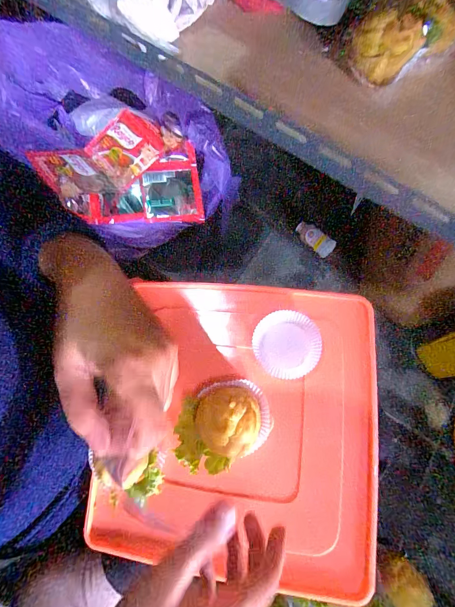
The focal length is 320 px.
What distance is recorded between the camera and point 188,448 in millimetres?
314

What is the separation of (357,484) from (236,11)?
1.765 feet

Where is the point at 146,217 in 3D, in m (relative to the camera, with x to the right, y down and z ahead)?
(-0.108, -0.115, 0.426)

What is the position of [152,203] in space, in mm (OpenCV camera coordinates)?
(-99, -133, 422)

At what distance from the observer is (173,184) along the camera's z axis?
1.406 feet

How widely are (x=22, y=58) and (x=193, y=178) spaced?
232 millimetres

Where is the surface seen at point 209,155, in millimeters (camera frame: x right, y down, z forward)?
(-24, -201, 429)

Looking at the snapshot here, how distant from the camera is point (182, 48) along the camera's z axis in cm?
38.1

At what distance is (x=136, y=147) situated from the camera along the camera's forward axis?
41.1cm

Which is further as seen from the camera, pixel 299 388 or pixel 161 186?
pixel 161 186

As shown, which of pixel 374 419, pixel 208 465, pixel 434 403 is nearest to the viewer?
pixel 208 465

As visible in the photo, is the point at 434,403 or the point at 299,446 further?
the point at 434,403

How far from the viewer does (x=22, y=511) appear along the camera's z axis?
34.2 centimetres

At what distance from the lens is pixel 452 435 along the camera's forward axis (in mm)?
468

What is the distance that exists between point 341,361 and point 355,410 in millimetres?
53

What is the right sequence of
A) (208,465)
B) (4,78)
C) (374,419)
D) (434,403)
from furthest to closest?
(434,403)
(4,78)
(374,419)
(208,465)

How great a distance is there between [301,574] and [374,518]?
87mm

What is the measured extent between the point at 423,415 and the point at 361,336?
0.845 ft

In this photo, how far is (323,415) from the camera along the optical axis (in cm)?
34.9

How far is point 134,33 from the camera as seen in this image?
32.9 cm

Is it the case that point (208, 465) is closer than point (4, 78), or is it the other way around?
point (208, 465)

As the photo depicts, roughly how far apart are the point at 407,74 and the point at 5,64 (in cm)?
45.6

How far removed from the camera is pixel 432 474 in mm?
459
